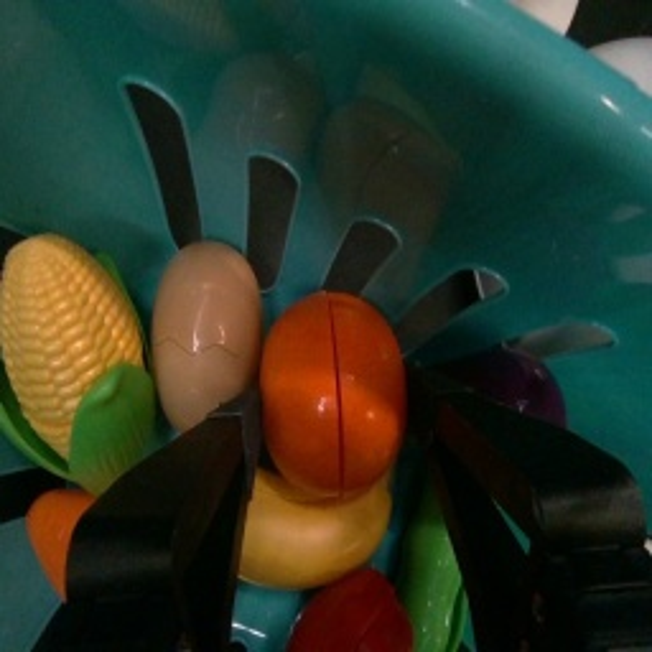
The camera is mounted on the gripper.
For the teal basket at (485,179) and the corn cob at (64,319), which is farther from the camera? The farther one is the corn cob.
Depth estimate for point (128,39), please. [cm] The depth is 8.0 cm.
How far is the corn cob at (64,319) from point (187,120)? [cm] I'd say 5.4 cm.
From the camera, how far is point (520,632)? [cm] The depth is 8.2 cm.
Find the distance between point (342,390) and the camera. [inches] Somewhere near 4.9 in.
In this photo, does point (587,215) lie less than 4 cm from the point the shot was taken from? no
